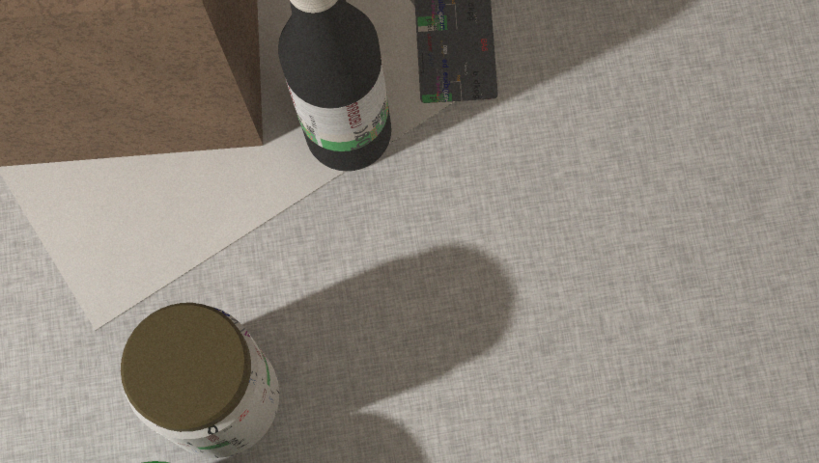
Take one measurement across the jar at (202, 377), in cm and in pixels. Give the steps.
True span ≈ 7.7 cm
Edges: (152, 428), (248, 333)
Span in pixels = √((248 - 152)² + (428 - 333)²) = 135 px
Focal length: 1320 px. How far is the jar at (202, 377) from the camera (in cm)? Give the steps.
Depth = focal length × true span / span in pixels = 1320 × 7.7 / 135 = 75.3 cm
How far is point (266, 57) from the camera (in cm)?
93.2
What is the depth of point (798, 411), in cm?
84.7
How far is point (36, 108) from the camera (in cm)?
82.3
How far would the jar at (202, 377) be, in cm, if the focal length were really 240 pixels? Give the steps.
Depth = focal length × true span / span in pixels = 240 × 7.7 / 135 = 13.7 cm
